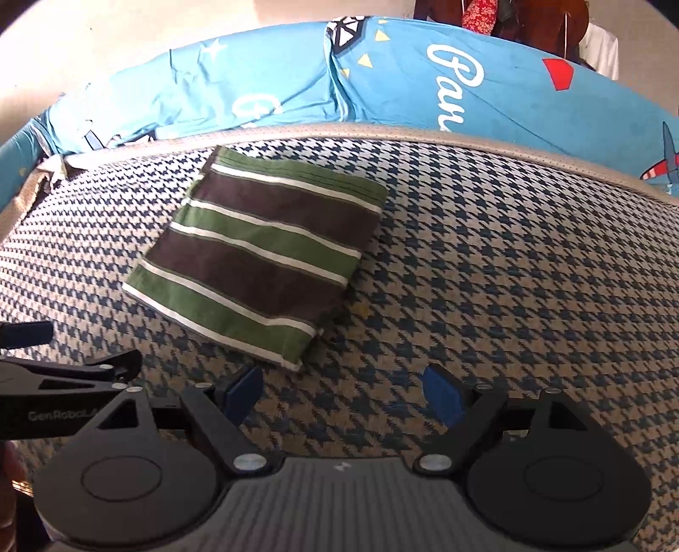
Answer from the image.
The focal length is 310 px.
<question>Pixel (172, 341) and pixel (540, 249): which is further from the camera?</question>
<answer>pixel (540, 249)</answer>
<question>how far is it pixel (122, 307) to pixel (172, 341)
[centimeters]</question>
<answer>8.2</answer>
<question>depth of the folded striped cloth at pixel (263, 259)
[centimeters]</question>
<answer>24.2</answer>
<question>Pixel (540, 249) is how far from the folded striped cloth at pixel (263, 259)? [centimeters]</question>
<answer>26.1</answer>
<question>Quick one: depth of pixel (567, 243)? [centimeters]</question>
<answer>27.1</answer>
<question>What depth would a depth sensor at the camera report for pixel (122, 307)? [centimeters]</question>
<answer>25.2</answer>
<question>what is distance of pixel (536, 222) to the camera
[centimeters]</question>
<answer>28.8</answer>
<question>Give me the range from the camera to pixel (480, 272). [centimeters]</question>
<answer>25.9</answer>
